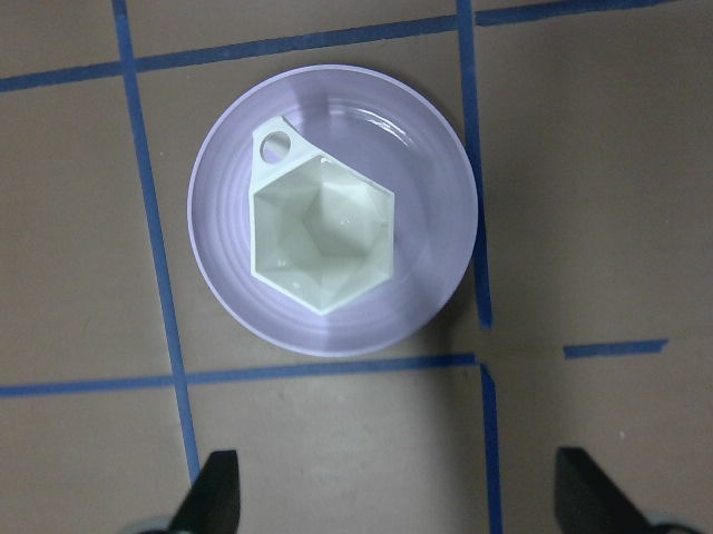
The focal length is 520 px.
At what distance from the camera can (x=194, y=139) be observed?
0.375 meters

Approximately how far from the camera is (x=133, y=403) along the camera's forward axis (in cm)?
41.6

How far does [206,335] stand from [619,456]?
1.082 feet

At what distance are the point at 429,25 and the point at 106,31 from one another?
0.750 feet

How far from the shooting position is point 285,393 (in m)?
0.404

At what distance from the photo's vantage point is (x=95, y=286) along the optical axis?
1.317ft

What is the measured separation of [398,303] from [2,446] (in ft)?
1.173

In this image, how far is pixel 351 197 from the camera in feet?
1.209

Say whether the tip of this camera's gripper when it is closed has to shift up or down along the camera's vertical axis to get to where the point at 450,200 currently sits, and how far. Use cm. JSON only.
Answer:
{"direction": "up", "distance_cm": 10.4}

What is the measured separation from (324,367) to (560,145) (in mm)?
236

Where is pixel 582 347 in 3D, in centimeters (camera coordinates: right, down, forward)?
(16.2, 6.0, 37.8)

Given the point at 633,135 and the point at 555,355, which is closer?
the point at 633,135

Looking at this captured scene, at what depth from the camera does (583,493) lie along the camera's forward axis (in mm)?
127

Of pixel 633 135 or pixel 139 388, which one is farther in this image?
pixel 139 388

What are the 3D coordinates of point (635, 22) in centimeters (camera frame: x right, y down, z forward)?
(18.1, -16.1, 33.8)

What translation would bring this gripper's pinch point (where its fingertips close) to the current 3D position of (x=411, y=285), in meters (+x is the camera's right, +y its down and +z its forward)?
(0.025, -0.045, 0.213)

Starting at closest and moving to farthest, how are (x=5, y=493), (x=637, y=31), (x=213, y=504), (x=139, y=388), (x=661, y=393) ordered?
(x=213, y=504) → (x=637, y=31) → (x=661, y=393) → (x=139, y=388) → (x=5, y=493)

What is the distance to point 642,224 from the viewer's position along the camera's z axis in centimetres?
36.0

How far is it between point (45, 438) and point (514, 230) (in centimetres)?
41.4

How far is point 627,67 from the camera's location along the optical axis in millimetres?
343

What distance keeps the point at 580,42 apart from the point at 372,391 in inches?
11.30

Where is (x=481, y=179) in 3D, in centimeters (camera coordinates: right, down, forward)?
(8.5, -6.1, 36.3)

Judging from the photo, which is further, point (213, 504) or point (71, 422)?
point (71, 422)

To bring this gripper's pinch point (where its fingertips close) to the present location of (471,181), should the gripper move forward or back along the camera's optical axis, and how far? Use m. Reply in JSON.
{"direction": "forward", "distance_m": 0.178}

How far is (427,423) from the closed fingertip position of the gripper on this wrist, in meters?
0.249

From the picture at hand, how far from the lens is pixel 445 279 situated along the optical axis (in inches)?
14.19

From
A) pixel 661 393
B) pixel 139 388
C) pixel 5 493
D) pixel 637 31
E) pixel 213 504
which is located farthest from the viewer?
pixel 5 493
